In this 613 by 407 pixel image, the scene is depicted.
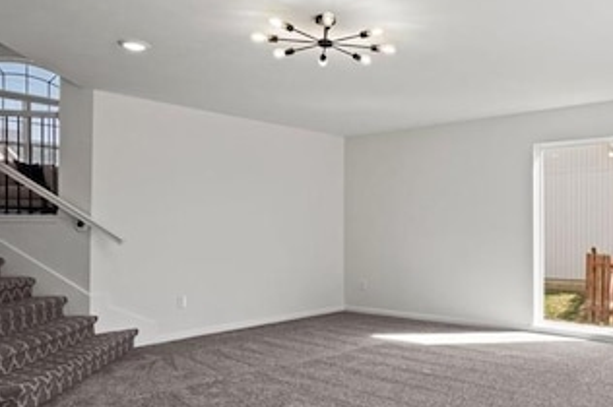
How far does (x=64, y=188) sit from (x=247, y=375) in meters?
2.71

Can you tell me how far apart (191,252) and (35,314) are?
1592mm

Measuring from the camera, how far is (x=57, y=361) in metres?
4.51

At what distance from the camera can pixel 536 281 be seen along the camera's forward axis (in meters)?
5.68

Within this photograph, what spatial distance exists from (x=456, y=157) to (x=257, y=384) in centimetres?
381

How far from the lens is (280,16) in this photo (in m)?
3.50

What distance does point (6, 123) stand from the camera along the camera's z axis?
27.8ft

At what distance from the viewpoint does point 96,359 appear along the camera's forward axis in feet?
15.7

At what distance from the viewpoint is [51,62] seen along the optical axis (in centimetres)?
492

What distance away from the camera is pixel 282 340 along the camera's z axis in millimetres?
5804

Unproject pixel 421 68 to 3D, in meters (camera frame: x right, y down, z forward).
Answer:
(1.00, -1.13, 4.40)

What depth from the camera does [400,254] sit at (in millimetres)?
7135

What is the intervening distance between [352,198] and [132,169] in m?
3.10

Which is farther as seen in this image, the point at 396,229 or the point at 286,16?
the point at 396,229

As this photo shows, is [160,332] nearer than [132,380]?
No

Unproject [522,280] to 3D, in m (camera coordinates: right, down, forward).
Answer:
(2.53, 0.90, 5.78)

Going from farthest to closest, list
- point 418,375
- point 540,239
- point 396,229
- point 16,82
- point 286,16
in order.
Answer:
point 16,82 > point 396,229 > point 540,239 > point 418,375 > point 286,16

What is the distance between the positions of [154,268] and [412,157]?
3.40 metres

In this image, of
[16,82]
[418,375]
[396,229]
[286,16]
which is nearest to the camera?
[286,16]

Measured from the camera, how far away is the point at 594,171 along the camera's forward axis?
770cm

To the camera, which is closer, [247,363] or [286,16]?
[286,16]

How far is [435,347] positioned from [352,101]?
107 inches

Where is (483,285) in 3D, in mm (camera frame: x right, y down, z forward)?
(2197, 1015, 6179)
